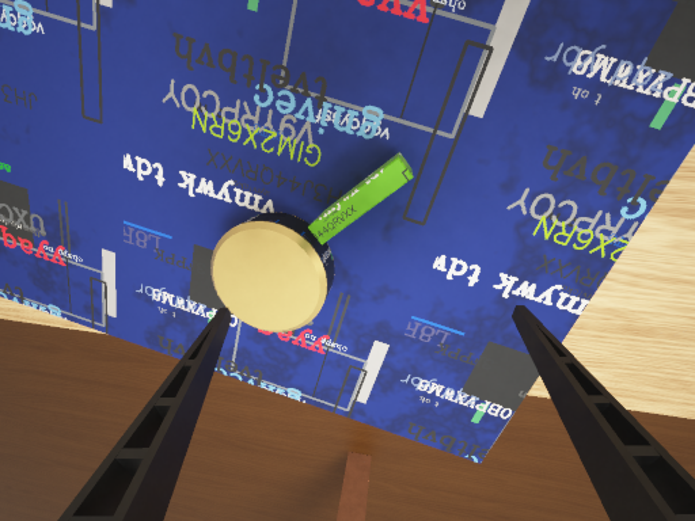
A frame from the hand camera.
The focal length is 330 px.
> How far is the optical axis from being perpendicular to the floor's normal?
67 degrees
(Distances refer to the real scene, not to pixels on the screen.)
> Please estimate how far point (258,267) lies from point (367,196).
92mm
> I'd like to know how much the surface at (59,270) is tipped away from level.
0 degrees
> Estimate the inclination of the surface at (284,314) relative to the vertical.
90 degrees
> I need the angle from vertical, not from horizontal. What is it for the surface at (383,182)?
89 degrees
